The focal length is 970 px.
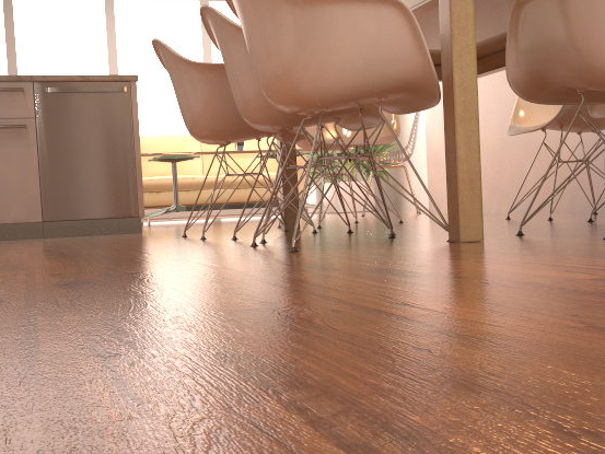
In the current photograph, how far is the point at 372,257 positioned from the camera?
2243 mm

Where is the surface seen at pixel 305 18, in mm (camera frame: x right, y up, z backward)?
(11, 578, -2703)

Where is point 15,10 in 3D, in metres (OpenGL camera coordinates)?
(-2.96, 2.24, -10.33)

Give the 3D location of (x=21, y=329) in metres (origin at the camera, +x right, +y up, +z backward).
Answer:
(-0.34, -0.12, -1.19)

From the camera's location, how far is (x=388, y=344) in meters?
0.91

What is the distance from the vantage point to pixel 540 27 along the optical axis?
2761mm

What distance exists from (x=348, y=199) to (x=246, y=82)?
20.3 ft

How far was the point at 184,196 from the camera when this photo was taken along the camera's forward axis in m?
8.94

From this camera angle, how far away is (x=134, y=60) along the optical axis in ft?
34.9

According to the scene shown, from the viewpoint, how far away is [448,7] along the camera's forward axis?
269cm

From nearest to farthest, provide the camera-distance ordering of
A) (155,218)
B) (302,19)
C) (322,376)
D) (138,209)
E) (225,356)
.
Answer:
(322,376) < (225,356) < (302,19) < (138,209) < (155,218)

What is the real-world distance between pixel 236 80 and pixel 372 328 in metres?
2.61

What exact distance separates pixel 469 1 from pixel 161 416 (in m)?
2.25

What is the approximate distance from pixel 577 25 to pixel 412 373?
2098 mm

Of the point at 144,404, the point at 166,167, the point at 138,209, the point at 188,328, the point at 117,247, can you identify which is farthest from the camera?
the point at 166,167

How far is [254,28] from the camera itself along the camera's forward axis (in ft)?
9.30

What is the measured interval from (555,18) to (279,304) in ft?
5.59

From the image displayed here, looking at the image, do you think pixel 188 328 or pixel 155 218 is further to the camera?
pixel 155 218

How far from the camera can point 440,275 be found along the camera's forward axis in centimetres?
166

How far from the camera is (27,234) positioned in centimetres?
545

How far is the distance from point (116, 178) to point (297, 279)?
157 inches

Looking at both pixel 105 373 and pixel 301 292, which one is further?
pixel 301 292

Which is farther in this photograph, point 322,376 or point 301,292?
point 301,292
